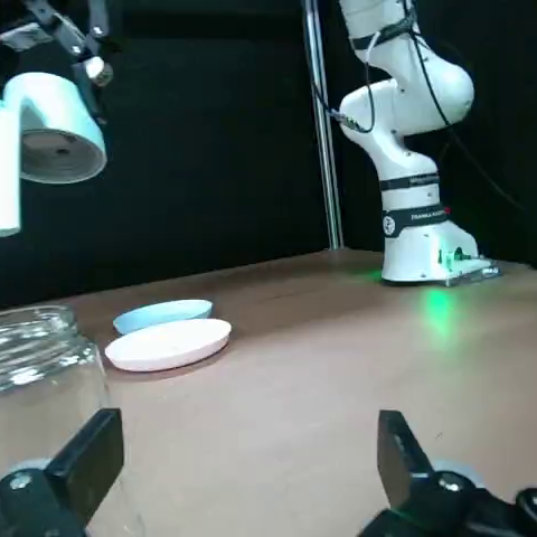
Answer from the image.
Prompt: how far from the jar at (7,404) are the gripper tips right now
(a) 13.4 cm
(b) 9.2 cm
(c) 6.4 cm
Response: (b) 9.2 cm

